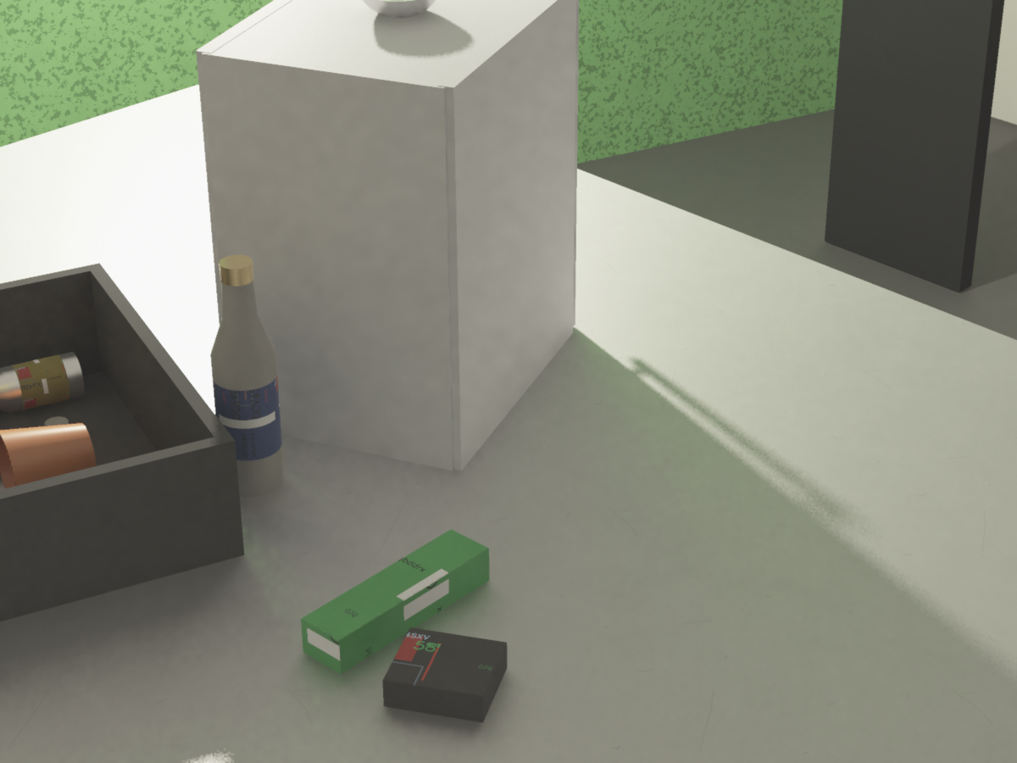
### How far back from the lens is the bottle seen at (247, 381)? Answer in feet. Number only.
6.1

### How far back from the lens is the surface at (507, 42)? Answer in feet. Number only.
6.1

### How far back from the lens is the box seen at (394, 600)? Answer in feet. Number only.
5.6

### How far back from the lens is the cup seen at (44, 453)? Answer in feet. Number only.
6.1

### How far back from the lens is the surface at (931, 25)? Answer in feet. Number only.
13.0

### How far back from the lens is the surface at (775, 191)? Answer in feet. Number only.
15.0

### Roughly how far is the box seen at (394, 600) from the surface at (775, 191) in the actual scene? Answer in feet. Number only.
9.9

